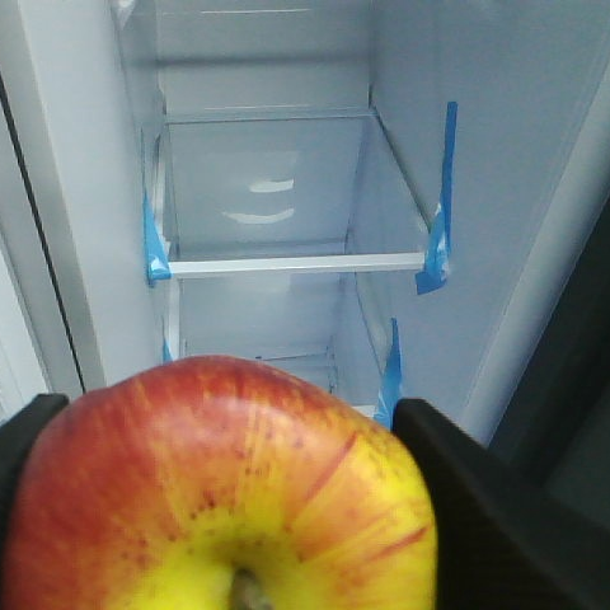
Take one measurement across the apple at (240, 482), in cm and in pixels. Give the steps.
True size ≈ 5.7 cm
Edges: (20, 482), (423, 482)
Size in pixels = 423 - 20 = 403 px
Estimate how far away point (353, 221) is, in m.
1.094
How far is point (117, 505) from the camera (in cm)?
7.5
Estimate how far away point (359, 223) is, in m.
1.056
